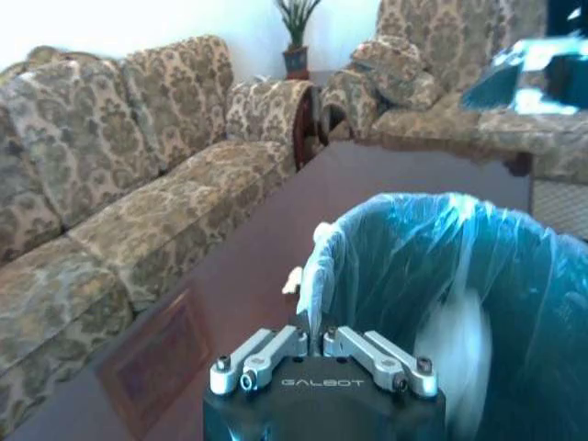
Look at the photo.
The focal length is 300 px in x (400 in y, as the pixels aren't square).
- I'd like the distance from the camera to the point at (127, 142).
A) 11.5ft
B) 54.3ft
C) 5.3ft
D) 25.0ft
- C
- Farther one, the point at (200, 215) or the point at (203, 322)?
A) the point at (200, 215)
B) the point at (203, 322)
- A
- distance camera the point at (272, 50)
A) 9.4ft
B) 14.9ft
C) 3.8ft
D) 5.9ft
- A
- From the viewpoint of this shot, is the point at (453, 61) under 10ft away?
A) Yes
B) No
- A
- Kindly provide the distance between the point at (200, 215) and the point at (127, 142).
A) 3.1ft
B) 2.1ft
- B
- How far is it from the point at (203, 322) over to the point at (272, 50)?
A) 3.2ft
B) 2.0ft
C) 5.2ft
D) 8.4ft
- D
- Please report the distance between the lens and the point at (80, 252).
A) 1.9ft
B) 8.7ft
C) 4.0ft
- C
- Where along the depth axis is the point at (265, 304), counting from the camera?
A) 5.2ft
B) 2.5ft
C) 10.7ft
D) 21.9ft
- B
